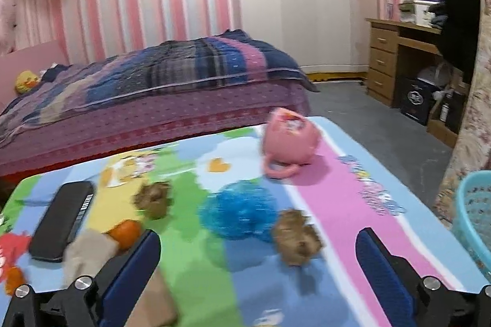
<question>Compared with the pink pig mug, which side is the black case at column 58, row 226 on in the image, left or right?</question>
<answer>left</answer>
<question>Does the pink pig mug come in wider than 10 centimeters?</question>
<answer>no</answer>
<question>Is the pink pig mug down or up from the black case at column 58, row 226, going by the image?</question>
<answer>up</answer>
